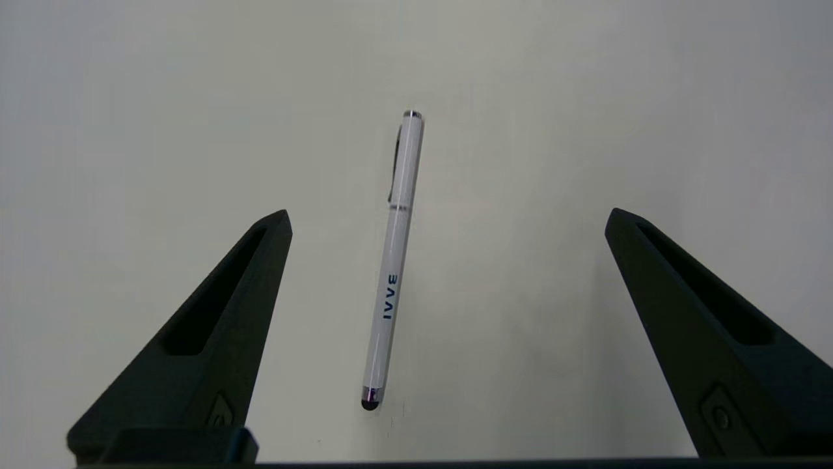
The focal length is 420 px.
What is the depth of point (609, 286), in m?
0.18
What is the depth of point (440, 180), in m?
0.20
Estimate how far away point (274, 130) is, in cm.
22.4
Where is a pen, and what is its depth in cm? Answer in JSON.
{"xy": [392, 260], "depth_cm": 19.8}
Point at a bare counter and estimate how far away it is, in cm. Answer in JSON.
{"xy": [129, 98], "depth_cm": 24.5}
